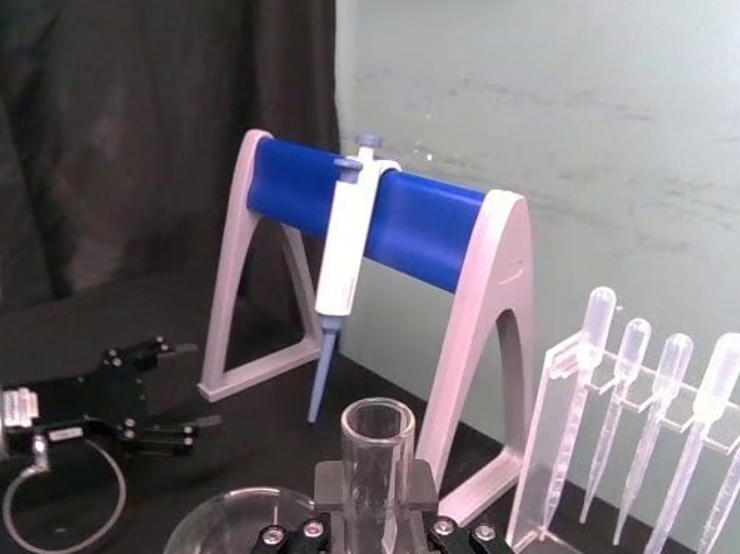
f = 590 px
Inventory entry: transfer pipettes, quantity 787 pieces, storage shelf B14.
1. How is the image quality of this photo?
The photo is a little soft and grainy, with the left side much darker than the right.
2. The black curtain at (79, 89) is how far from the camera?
73.7 centimetres.
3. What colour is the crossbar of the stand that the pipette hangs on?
Bright blue
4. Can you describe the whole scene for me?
A white pipette hangs from a stand on a dark work surface, with a rack of plastic transfer pipettes to the right. In the foreground a gripper holds a clear glass tube next to a round clear dish, and a black robotic gripper is visible on the left. Behind everything are a dark curtain and a pale wall.
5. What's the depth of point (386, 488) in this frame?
13.8 centimetres.
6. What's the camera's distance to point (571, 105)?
73.9 centimetres.
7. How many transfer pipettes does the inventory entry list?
The entry lists 787 pieces.
